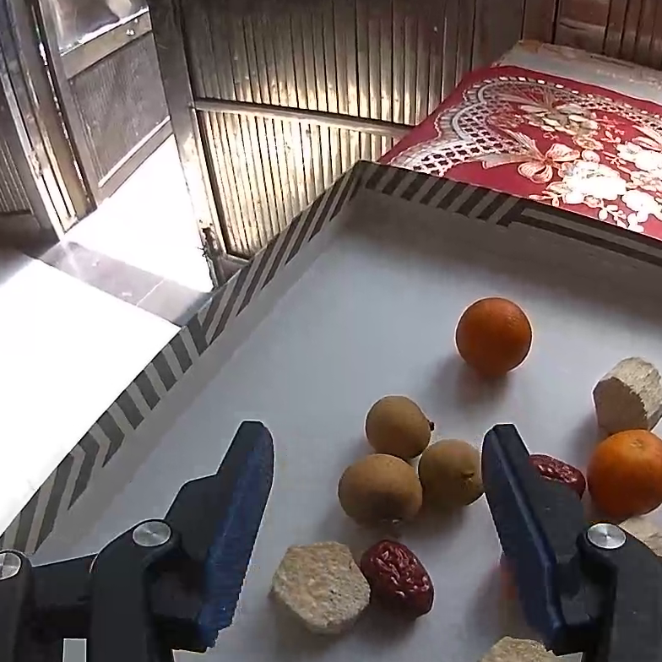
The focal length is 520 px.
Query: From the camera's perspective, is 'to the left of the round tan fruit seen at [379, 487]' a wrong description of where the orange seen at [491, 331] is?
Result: yes
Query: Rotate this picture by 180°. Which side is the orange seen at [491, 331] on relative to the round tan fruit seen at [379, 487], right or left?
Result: left
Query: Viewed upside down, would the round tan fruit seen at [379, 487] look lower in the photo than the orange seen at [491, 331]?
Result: no
